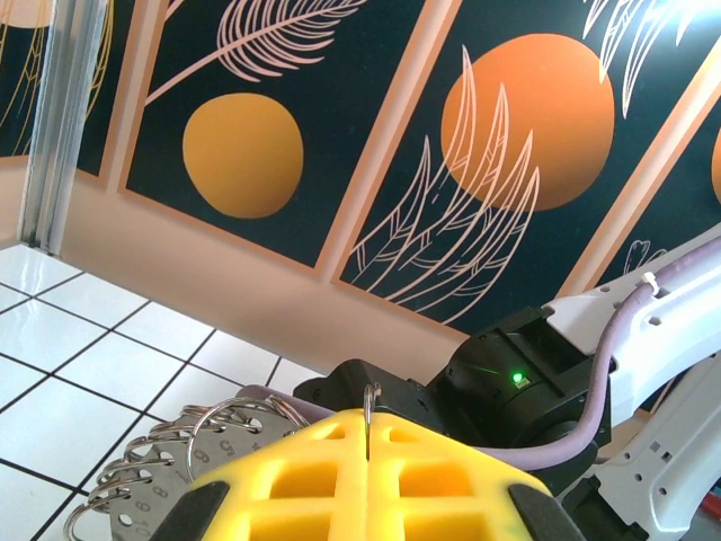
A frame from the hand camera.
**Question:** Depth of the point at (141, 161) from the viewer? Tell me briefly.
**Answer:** 652 mm.

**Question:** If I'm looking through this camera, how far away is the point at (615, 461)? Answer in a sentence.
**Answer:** It's 399 mm away.

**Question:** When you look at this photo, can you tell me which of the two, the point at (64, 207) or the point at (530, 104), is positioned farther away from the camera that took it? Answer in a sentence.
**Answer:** That would be the point at (64, 207).

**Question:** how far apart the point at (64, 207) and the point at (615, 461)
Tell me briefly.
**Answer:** Approximately 785 mm.

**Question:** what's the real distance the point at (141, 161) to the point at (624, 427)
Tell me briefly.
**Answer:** Just about 861 mm.

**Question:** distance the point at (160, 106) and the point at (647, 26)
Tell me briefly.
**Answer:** Approximately 644 mm.

